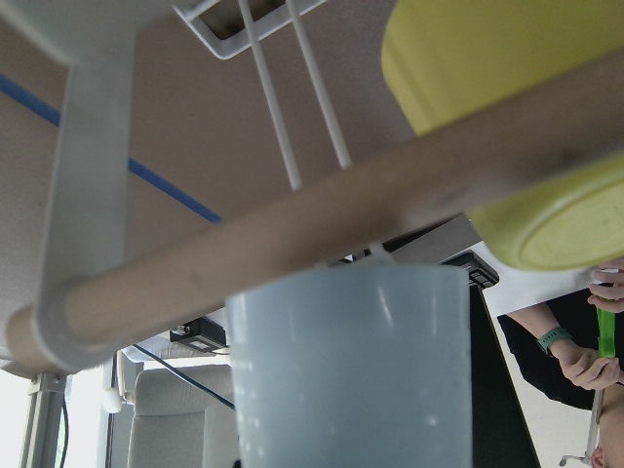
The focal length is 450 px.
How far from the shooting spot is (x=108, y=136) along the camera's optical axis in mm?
122

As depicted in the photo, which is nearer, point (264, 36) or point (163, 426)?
point (264, 36)

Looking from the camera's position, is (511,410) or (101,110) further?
(511,410)

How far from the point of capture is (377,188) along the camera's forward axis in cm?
6.6

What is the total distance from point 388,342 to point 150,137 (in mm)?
236

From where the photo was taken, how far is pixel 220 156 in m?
0.300

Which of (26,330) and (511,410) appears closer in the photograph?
(26,330)

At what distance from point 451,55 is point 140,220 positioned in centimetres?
28.2

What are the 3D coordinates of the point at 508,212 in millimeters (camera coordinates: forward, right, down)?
(110, 48, -5)

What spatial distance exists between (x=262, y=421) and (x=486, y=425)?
0.392 metres

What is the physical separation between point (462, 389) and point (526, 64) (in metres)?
0.077

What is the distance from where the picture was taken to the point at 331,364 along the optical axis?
3.32 inches

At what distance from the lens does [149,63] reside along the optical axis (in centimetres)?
23.2

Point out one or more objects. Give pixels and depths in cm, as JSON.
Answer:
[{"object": "dowel", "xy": [292, 229], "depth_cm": 7.1}]

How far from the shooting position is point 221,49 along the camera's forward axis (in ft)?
0.735

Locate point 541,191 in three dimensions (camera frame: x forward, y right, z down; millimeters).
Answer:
(103, 52, -9)

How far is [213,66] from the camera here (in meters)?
0.240

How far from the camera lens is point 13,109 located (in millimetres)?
243
